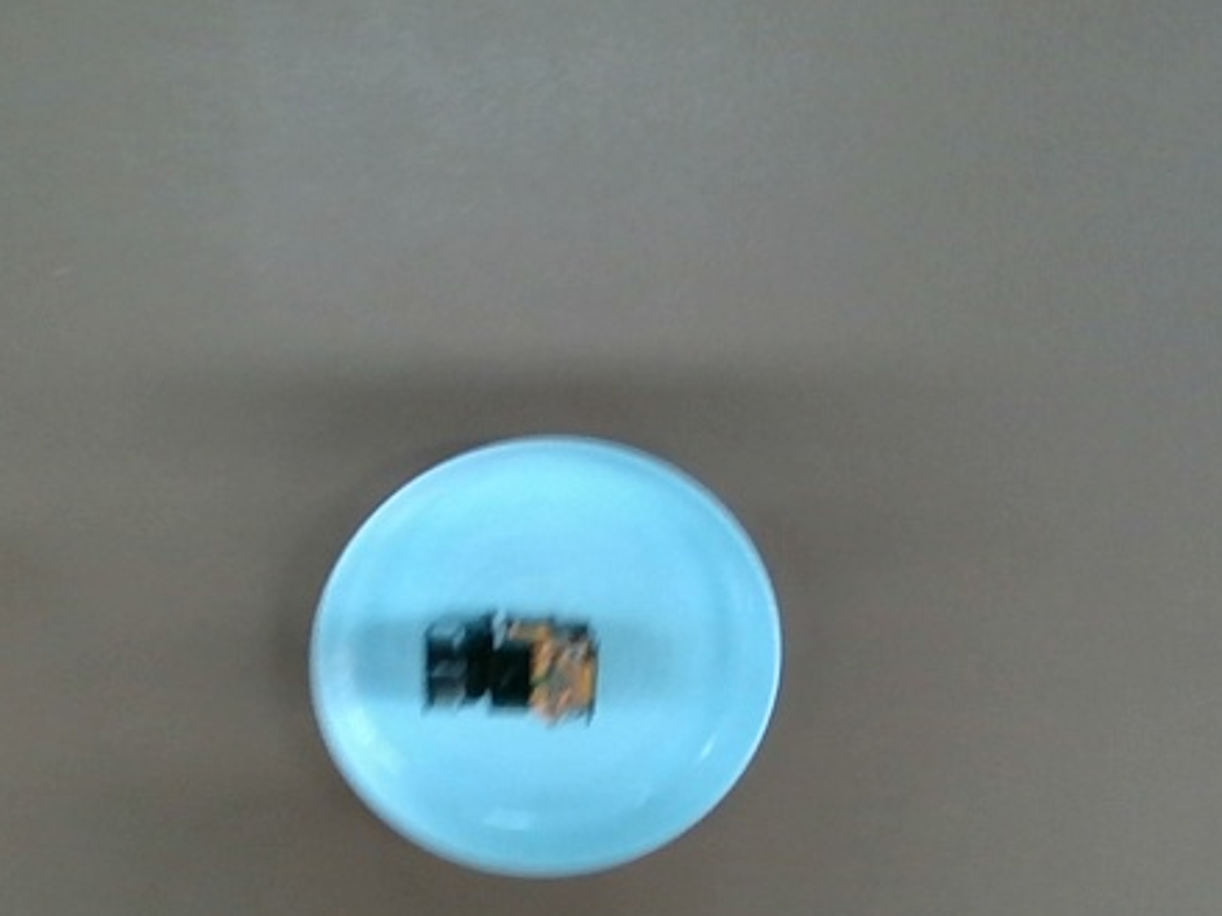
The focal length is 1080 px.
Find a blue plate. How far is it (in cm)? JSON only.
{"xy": [544, 527], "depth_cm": 42.4}
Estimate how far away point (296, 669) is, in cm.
44.8
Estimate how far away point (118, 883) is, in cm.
48.1
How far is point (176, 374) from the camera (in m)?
0.410
